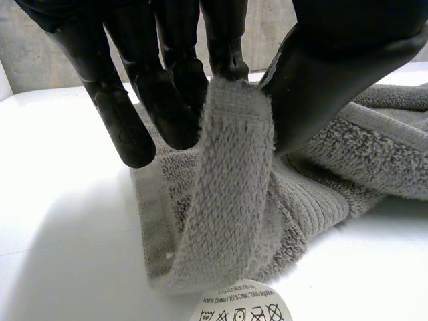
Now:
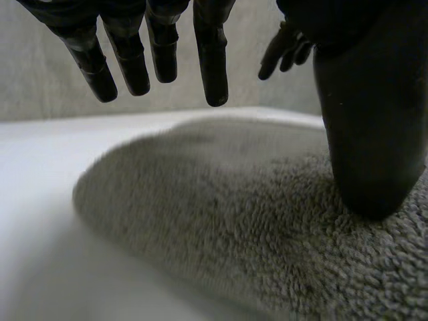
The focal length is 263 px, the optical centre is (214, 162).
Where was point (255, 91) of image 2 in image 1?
out of view
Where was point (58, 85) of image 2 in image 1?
[266, 43]
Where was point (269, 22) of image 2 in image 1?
out of view
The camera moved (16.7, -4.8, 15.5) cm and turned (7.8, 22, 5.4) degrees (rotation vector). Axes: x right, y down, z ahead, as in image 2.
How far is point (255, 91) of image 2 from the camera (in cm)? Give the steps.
Match in image 1: out of view, so can't triangulate
Estimated depth ≈ 90.7 cm
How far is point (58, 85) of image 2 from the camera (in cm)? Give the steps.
Match in image 1: (266, 43)
Lens distortion: small
With the camera's turn undone = (266, 43) rotated by (-7.8, -22, -5.4) degrees = (154, 84)
Disparity in x = 154 − 58 = 96 px
Pixels from centre = 154 − 214 = -60 px
Depth = (focal length × move right − pixels from centre × move ahead) / disparity = (263 × 16.7 − (-60) × 15.5) / 96 = (4392.1 − (-930)) / 96 = 5322.1 / 96 = 55.4 cm
